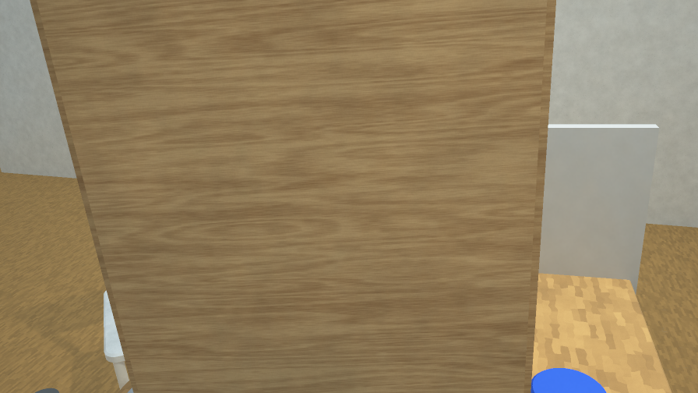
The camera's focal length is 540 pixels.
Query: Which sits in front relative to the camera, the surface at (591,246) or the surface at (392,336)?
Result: the surface at (392,336)
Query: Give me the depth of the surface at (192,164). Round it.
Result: ~13 inches
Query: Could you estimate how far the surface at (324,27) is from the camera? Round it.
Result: ~12 inches
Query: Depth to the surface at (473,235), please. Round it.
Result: ~13 inches
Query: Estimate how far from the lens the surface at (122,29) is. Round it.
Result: ~12 inches
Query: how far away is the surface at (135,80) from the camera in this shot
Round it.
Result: ~12 inches
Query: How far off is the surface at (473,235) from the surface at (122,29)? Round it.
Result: ~9 inches
